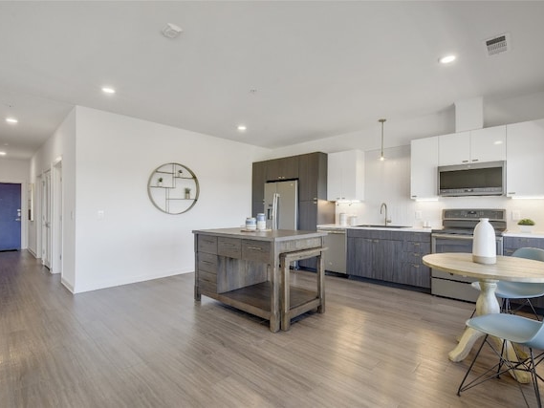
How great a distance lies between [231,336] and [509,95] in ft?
14.6

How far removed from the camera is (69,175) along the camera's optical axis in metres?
4.42

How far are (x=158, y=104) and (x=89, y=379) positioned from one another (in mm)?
3353

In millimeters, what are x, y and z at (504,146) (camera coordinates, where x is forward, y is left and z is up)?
(3543, -2930, 723)

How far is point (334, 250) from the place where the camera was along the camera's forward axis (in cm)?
501

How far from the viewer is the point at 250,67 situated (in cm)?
300

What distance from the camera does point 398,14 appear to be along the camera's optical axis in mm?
2167

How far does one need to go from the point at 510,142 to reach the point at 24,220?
11457mm

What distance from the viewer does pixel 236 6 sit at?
2.10 m

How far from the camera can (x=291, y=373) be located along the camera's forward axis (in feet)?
6.84

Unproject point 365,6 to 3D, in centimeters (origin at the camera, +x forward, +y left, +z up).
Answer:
(208, -69, 145)

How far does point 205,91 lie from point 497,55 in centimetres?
315

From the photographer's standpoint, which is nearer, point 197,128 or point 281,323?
point 281,323

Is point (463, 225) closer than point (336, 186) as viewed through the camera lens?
Yes

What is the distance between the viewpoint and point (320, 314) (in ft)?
10.5

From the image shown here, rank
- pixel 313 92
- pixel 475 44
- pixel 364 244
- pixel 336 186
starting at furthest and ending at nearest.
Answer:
1. pixel 336 186
2. pixel 364 244
3. pixel 313 92
4. pixel 475 44

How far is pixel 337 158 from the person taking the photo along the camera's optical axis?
540 cm

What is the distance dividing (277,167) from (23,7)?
4.42m

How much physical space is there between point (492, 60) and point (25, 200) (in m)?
11.0

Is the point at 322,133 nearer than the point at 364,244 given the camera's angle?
No

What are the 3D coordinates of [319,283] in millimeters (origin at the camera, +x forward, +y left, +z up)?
(3277, -553, -912)

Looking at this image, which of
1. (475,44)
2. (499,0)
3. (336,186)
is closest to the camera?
(499,0)

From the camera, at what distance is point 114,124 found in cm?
447
